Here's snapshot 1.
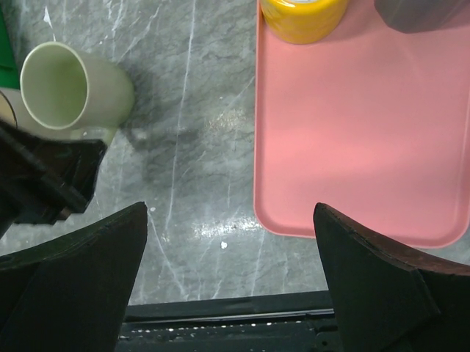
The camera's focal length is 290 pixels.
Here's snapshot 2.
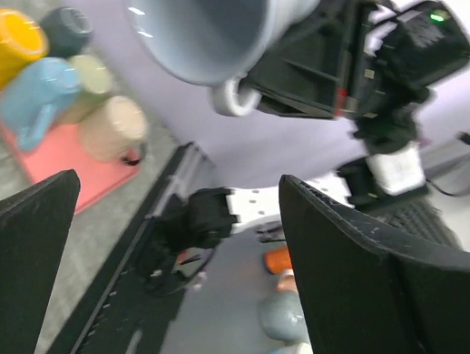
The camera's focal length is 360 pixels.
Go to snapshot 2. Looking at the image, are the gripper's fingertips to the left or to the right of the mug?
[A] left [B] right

B

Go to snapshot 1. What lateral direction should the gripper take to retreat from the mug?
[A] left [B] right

B

